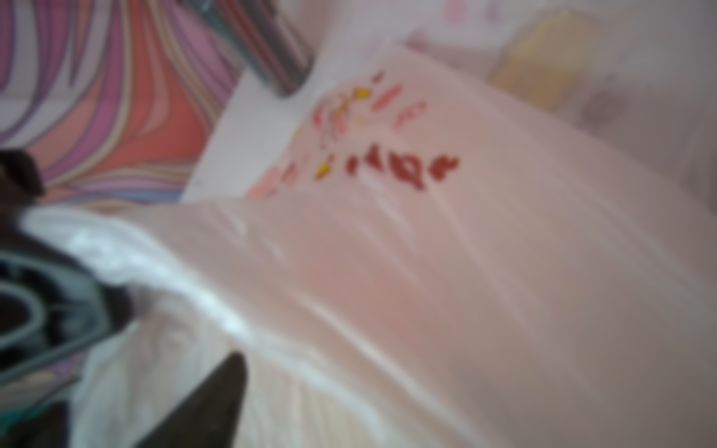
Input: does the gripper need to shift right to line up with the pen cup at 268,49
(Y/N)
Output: N.
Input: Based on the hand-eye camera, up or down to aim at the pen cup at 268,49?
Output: up
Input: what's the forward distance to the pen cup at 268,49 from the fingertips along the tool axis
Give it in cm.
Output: 31.1
